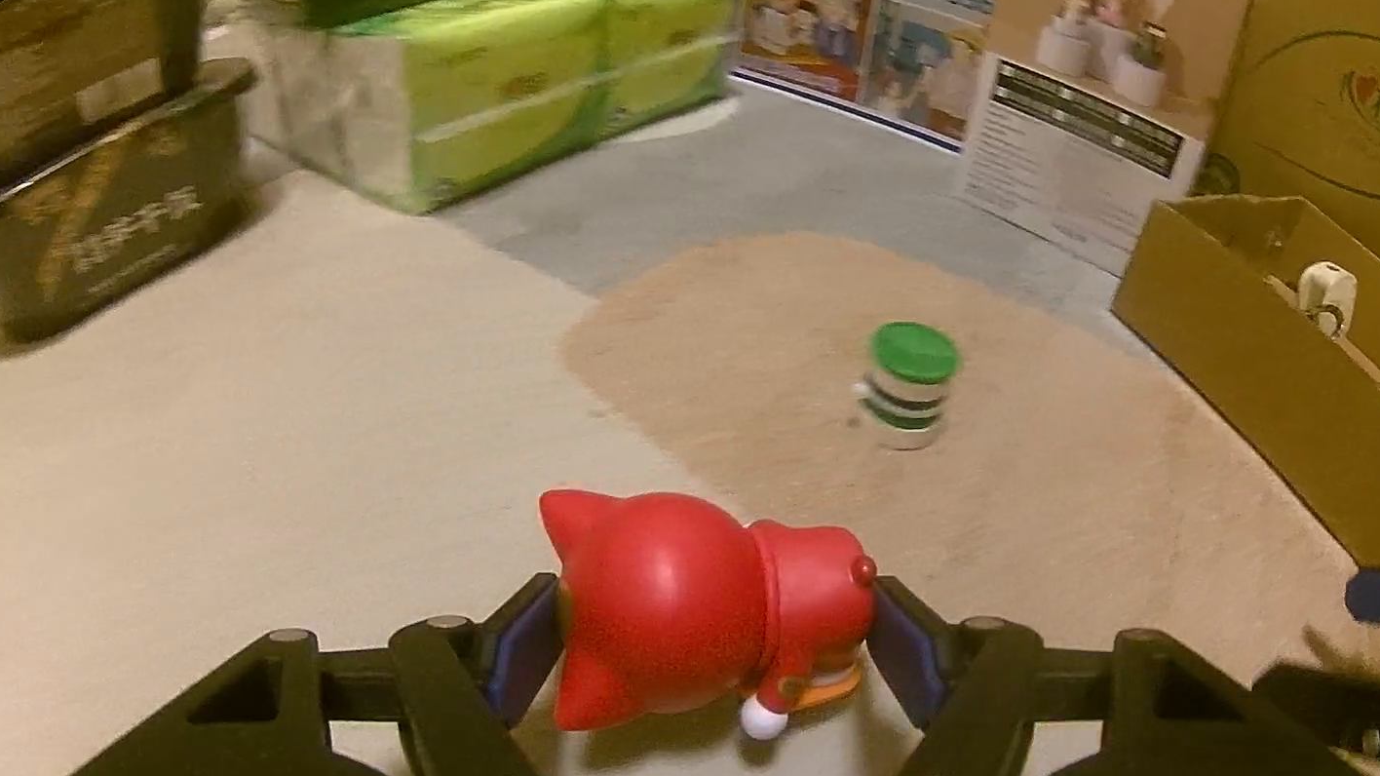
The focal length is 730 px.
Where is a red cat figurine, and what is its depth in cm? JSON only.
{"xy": [680, 605], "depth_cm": 12.0}
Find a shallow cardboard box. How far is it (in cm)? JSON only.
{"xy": [1211, 276], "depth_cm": 26.3}
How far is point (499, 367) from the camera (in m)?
0.256
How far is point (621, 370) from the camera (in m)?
0.260
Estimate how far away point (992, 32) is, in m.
0.335
